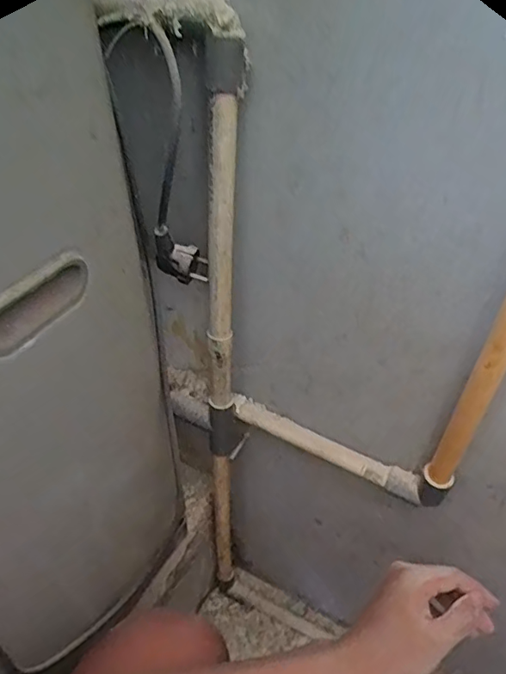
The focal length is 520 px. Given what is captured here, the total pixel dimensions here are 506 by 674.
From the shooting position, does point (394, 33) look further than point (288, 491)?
No

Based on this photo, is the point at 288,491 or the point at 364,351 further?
the point at 288,491

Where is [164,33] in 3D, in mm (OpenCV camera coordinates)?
(-62, -214, 369)

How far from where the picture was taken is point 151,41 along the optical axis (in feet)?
1.22

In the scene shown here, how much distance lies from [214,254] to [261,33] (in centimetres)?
17.3

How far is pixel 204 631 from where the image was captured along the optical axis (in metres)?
0.49

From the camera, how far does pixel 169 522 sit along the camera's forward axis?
1.940 feet

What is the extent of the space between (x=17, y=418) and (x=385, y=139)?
0.33m

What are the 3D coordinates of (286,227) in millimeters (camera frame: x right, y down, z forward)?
(29, -96, 458)

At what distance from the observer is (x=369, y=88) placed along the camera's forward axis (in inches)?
14.00

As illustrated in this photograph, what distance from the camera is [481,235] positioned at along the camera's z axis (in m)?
0.37

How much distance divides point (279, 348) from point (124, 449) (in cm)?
18.9

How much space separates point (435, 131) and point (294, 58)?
0.364 ft

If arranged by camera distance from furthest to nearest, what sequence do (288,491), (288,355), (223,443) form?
(288,491) > (223,443) > (288,355)

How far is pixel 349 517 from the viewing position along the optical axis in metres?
0.69

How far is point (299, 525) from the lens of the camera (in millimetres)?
748

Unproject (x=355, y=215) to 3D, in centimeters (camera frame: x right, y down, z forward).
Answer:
(8.2, -9.7, 41.6)

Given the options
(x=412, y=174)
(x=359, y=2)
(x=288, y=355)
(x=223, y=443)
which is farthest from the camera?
(x=223, y=443)

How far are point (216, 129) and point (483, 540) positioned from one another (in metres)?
0.49

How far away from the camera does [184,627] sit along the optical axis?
491 millimetres

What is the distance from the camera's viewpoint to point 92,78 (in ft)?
1.01

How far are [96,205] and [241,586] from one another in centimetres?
73.3

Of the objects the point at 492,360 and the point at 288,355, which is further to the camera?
the point at 288,355
